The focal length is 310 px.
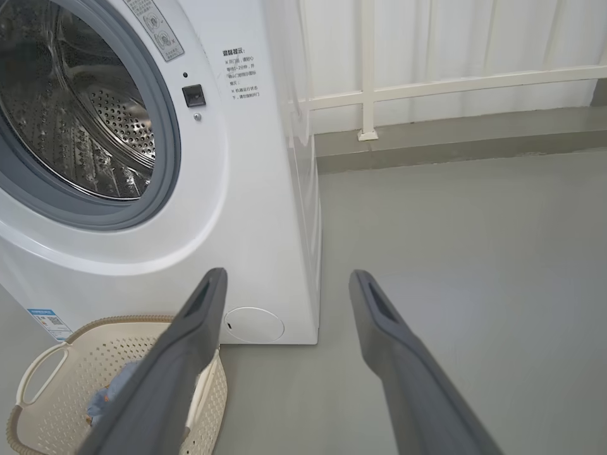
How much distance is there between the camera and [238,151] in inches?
13.33

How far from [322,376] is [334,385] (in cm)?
2.4

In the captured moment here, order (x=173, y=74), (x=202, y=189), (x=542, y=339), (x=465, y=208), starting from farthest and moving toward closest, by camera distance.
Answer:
(x=465, y=208) > (x=542, y=339) > (x=202, y=189) > (x=173, y=74)

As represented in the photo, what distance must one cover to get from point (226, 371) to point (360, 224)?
0.49m

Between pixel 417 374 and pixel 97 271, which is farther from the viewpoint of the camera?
pixel 97 271

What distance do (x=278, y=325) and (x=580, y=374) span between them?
0.45 metres

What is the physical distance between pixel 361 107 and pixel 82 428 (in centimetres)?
111.3

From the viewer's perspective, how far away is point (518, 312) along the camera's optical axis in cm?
57.2

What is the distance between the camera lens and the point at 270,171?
0.35 metres

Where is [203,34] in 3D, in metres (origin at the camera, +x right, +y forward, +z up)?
(-0.092, 0.274, 0.177)

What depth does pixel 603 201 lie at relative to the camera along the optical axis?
0.79 m

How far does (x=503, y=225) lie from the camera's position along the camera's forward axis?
2.528 ft

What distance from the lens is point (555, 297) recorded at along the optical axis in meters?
0.59

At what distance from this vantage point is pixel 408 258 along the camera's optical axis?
28.32 inches

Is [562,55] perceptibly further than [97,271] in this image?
Yes

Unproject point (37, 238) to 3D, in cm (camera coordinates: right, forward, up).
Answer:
(-42.3, 45.6, -1.8)

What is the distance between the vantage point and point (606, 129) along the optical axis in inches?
38.27

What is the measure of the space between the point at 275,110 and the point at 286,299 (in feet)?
0.91

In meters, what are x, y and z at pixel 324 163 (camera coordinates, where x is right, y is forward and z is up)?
(0.067, 1.075, 0.218)

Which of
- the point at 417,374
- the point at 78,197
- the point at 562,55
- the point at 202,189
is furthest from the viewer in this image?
the point at 562,55

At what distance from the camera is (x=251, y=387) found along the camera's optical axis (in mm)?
514

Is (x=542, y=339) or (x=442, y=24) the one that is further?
(x=442, y=24)

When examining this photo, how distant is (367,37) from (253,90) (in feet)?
2.63
